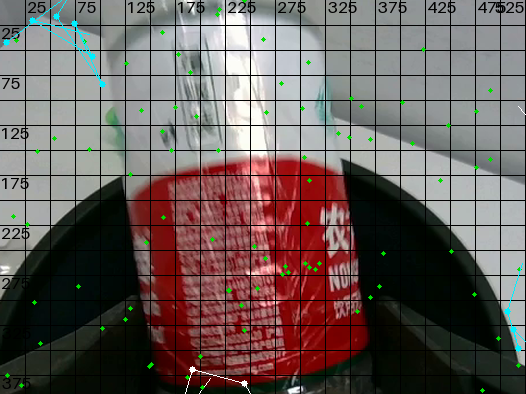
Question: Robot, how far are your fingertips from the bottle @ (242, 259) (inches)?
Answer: 1.6 in.

